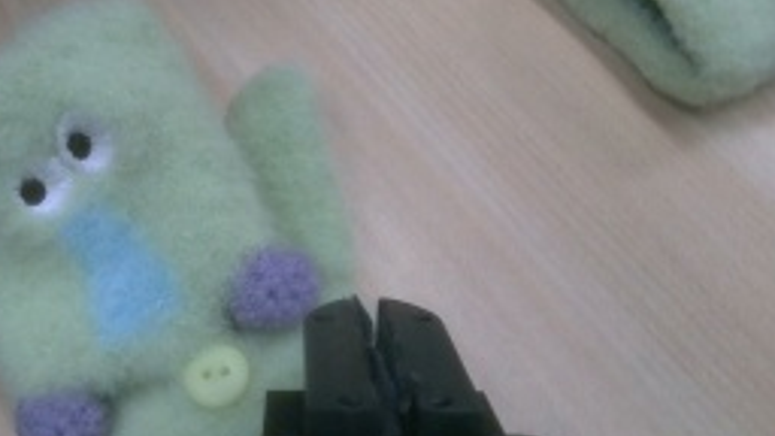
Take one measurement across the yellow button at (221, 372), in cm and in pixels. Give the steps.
Physical size: about 1.1 cm
Opposite edges: (194, 400), (241, 353)
Size in the image = sqrt((241 - 194)^2 + (400 - 353)^2) = 66 px
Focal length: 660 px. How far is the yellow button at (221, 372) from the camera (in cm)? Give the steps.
Distance from the camera = focal length * physical size / size in the image = 660 * 1.1 / 66 = 11.0 cm
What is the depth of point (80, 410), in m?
0.11
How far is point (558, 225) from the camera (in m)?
0.14
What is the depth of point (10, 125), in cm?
11.3
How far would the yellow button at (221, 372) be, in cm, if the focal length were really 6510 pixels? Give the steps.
Distance from the camera = focal length * physical size / size in the image = 6510 * 1.1 / 66 = 108.5 cm
